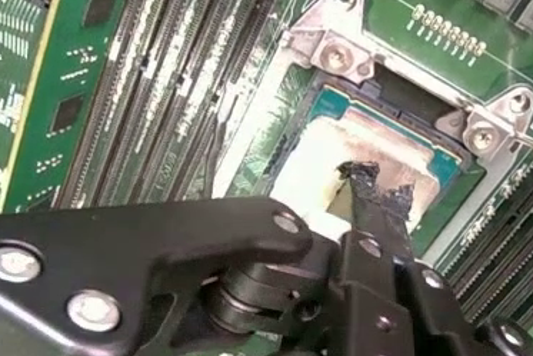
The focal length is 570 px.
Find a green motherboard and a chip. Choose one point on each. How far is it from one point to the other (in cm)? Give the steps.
Green motherboard: at (63, 57), depth: about 13.1 cm
Chip: at (70, 107), depth: about 14.6 cm
Offset across the image: about 0.9 cm
Depth offset = 14.6 - 13.1 = 1.5 cm
Straight-line distance = sqrt(offset across the image^2 + depth offset^2) = sqrt(0.9^2 + 1.5^2) = 1.7 cm
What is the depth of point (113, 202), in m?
0.18
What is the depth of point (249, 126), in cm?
16.3
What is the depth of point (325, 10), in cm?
14.5
